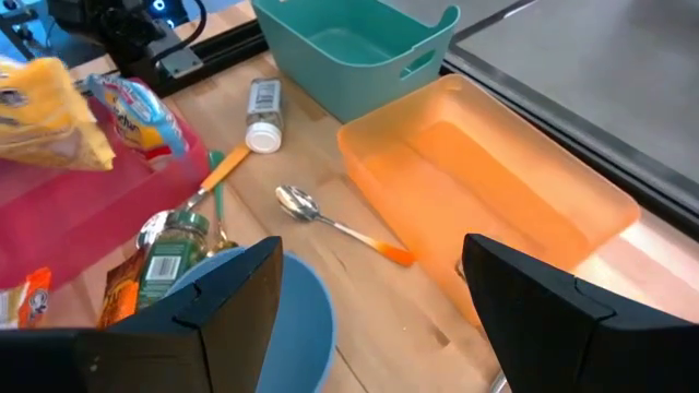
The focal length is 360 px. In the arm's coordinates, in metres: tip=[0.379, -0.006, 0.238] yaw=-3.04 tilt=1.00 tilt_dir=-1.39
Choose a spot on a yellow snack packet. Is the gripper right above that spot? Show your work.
Yellow snack packet: at (51, 137)
Where the gripper would land: (394, 382)
Error right in the image ≈ -0.250 m
Error up in the image ≈ 0.145 m
Image right, in the arm's axes = (cos(yaw), sin(yaw)) = (cos(-3.04), sin(-3.04)) = (-0.995, -0.101)
Image up, in the arm's axes = (-sin(yaw), cos(yaw)) = (0.101, -0.995)
Move = error right · image right + error up · image up = -0.250 · (-0.995, -0.101) + 0.145 · (0.101, -0.995) = (0.263, -0.119) m
Target = tip + move = (0.379, -0.006) + (0.263, -0.119) = (0.642, -0.125) m
Length of the move = √(0.263² + (-0.119)²) = 0.289 m
Lined up (within 0.02 m)? 0.289 ≥ 0.02, so no
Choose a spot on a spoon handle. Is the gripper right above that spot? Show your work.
Spoon handle: at (397, 254)
Where the gripper would land: (394, 382)
Error right in the image ≈ 0.011 m
Error up in the image ≈ 0.121 m
Image right, in the arm's axes = (cos(yaw), sin(yaw)) = (cos(-3.04), sin(-3.04)) = (-0.995, -0.101)
Image up, in the arm's axes = (-sin(yaw), cos(yaw)) = (0.101, -0.995)
Move = error right · image right + error up · image up = 0.011 · (-0.995, -0.101) + 0.121 · (0.101, -0.995) = (0.001, -0.122) m
Target = tip + move = (0.379, -0.006) + (0.001, -0.122) = (0.380, -0.128) m
Length of the move = √(0.001² + (-0.122)²) = 0.122 m
Lined up (within 0.02 m)? 0.122 ≥ 0.02, so no
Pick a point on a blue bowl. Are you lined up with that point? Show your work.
Blue bowl: at (301, 342)
Where the gripper would land: (394, 382)
Error right in the image ≈ -0.079 m
Error up in the image ≈ 0.030 m
Image right, in the arm's axes = (cos(yaw), sin(yaw)) = (cos(-3.04), sin(-3.04)) = (-0.995, -0.101)
Image up, in the arm's axes = (-sin(yaw), cos(yaw)) = (0.101, -0.995)
Move = error right · image right + error up · image up = -0.079 · (-0.995, -0.101) + 0.030 · (0.101, -0.995) = (0.082, -0.022) m
Target = tip + move = (0.379, -0.006) + (0.082, -0.022) = (0.461, -0.028) m
Length of the move = √(0.082² + (-0.022)²) = 0.085 m
Lined up (within 0.02 m)? 0.085 ≥ 0.02, so no
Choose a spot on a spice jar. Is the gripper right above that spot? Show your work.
Spice jar: at (178, 249)
Where the gripper would land: (394, 382)
Error right in the image ≈ -0.203 m
Error up in the image ≈ 0.111 m
Image right, in the arm's axes = (cos(yaw), sin(yaw)) = (cos(-3.04), sin(-3.04)) = (-0.995, -0.101)
Image up, in the arm's axes = (-sin(yaw), cos(yaw)) = (0.101, -0.995)
Move = error right · image right + error up · image up = -0.203 · (-0.995, -0.101) + 0.111 · (0.101, -0.995) = (0.213, -0.090) m
Target = tip + move = (0.379, -0.006) + (0.213, -0.090) = (0.592, -0.096) m
Length of the move = √(0.213² + (-0.090)²) = 0.231 m
Lined up (within 0.02 m)? 0.231 ≥ 0.02, so no
